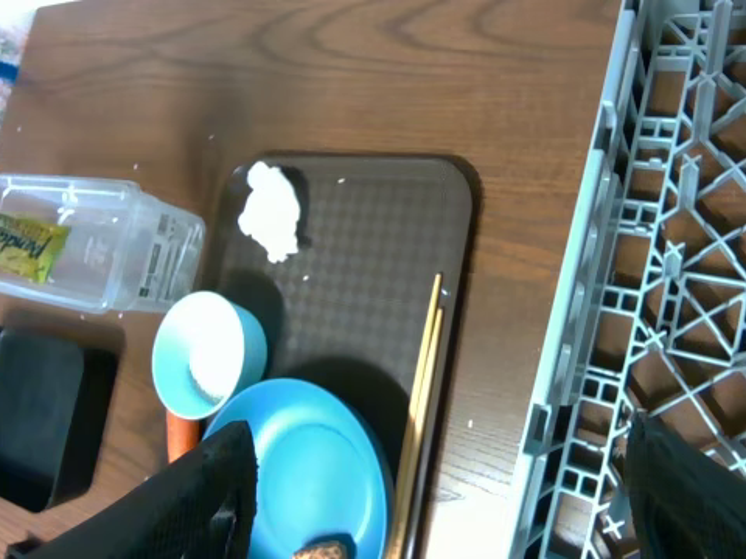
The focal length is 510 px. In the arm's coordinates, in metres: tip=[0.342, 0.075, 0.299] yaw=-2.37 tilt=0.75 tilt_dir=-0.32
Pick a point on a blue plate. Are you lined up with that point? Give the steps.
Blue plate: at (324, 486)
Spot straight below the gripper: (610, 411)
Gap right in the image ~ -0.249 m
Gap up in the image ~ -0.071 m
Image right, in the arm's axes = (cos(yaw), sin(yaw)) = (cos(-2.37), sin(-2.37)) = (-0.717, -0.697)
Image up, in the arm's axes = (-sin(yaw), cos(yaw)) = (0.697, -0.717)
Move = gap right * image right + gap up * image up = -0.249 * (-0.717, -0.697) + (-0.071) * (0.697, -0.717) = (0.129, 0.224) m
Goal = tip + move = (0.342, 0.075) + (0.129, 0.224) = (0.471, 0.299) m
Distance to move = sqrt(0.129**2 + 0.224**2) = 0.258 m
Lined up (within 0.02 m)? 0.258 >= 0.02, so no
